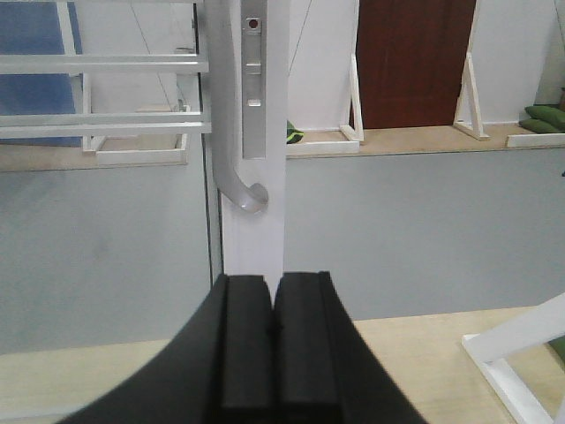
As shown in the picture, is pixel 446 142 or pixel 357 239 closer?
pixel 357 239

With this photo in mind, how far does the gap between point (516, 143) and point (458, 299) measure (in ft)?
6.04

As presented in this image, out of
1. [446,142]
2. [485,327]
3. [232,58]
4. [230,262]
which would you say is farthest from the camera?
[446,142]

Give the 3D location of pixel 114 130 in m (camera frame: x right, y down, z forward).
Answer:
(-0.173, -0.071, 0.476)

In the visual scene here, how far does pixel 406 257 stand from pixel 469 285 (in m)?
0.25

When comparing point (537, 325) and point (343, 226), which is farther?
point (343, 226)

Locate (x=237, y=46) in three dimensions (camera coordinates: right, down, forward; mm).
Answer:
(-37, -151, 444)

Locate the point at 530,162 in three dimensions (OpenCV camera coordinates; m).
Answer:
(1.559, -0.200, 2.659)

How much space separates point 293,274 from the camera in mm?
105

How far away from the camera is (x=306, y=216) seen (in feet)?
6.71

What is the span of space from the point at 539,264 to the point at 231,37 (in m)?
1.71

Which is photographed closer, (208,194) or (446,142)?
(208,194)

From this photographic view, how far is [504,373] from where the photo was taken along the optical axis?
46.00 inches

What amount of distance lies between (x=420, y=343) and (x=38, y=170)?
1.18 m

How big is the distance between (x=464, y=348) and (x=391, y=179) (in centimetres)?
126.8

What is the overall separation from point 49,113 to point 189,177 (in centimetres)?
16.2

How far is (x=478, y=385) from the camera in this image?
3.860 ft

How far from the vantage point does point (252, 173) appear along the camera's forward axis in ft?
1.66

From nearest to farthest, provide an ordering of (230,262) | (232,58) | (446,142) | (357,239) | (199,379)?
1. (199,379)
2. (232,58)
3. (230,262)
4. (357,239)
5. (446,142)

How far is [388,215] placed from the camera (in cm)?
205.5

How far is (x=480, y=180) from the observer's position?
241.7cm

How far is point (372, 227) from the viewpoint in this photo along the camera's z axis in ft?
6.42

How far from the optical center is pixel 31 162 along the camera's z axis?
491 millimetres
